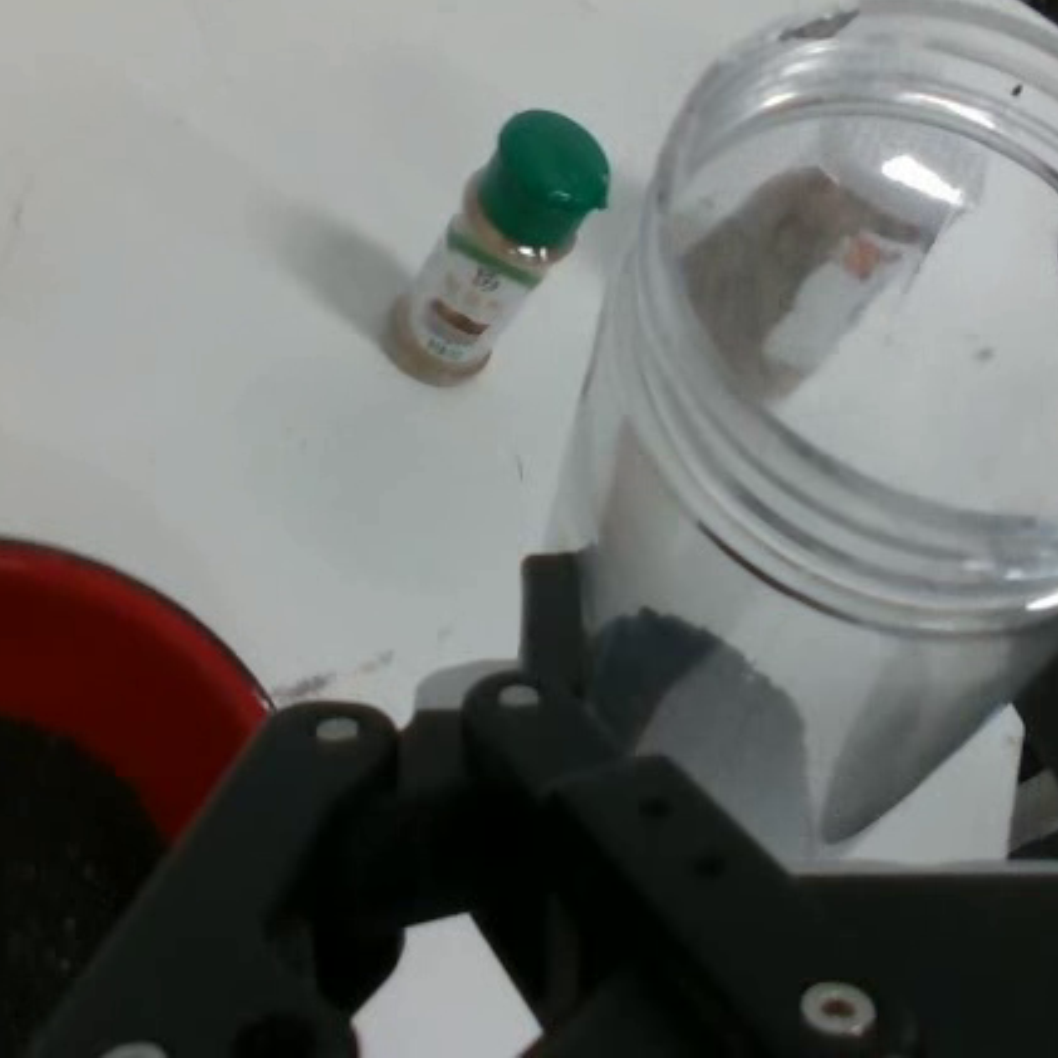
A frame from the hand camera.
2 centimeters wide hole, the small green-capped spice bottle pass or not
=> No
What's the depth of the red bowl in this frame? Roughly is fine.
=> About 36 centimeters from the camera.
